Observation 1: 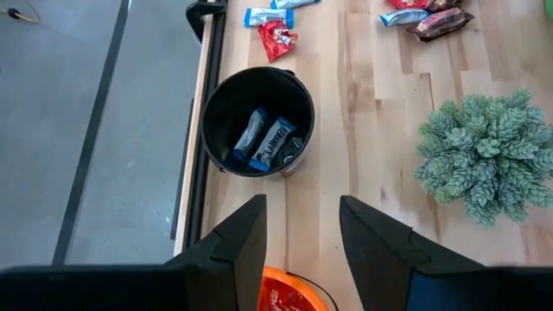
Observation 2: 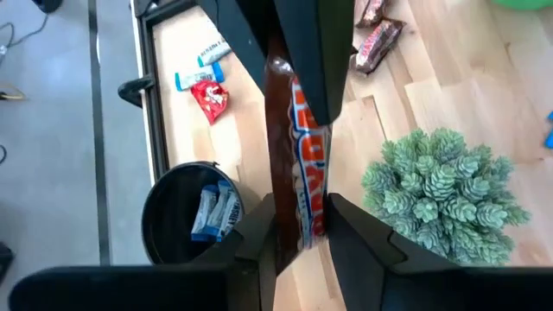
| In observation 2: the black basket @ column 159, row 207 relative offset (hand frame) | Left 17.3 cm, down 13.7 cm, forward 23.6 cm. |
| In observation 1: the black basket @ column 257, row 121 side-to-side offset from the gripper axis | Left 4.6 cm. |
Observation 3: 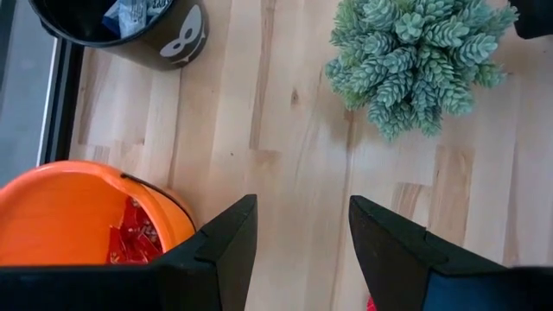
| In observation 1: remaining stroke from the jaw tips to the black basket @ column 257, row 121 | 34.1 cm. |
